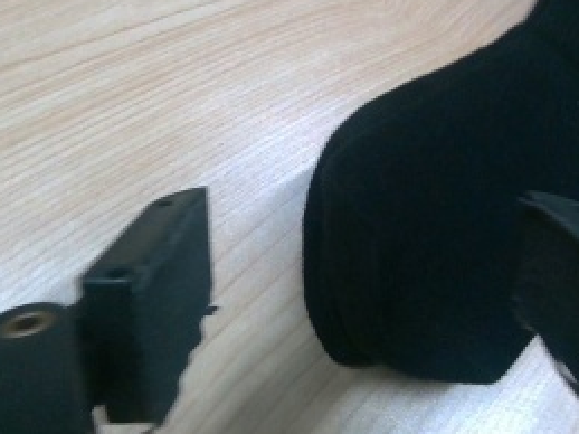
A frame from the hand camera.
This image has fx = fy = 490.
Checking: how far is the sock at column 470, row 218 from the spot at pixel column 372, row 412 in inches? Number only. 2.8
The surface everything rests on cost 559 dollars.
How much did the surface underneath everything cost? It cost 559 dollars.
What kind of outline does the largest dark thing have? It has a smooth, tube-like outline with rounded corners at its near end.
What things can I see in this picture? There is a black piece of fabric on a light wood-grain surface, with dark gripper fingers at the edges.
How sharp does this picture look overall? It looks rather soft and slightly blurry, especially close to the camera.
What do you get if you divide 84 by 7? Dividing 84 by 7 gives 12.
